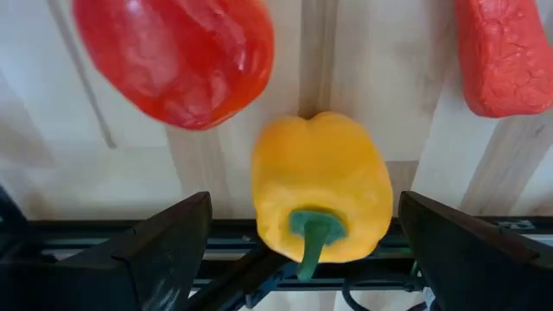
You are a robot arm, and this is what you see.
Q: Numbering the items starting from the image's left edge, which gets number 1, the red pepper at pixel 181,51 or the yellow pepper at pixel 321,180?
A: the red pepper
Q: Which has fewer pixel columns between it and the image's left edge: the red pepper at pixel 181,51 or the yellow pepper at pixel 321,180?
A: the red pepper
